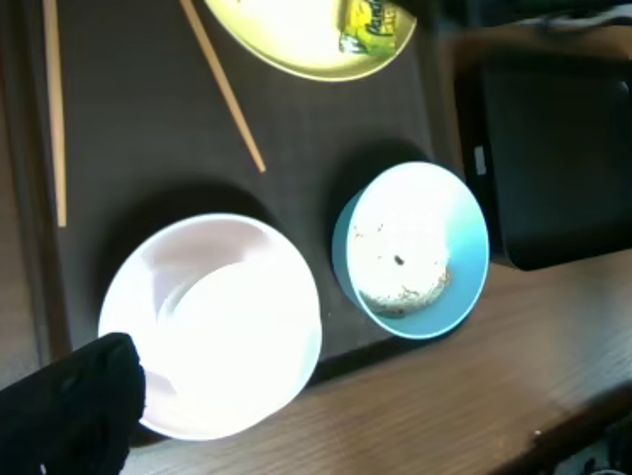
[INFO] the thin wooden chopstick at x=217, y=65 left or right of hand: left
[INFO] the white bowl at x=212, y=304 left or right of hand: left
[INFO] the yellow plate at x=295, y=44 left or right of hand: left
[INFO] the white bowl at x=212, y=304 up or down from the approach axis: down
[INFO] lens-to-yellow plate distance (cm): 39.6
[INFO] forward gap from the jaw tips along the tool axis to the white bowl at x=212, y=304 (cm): 19.1
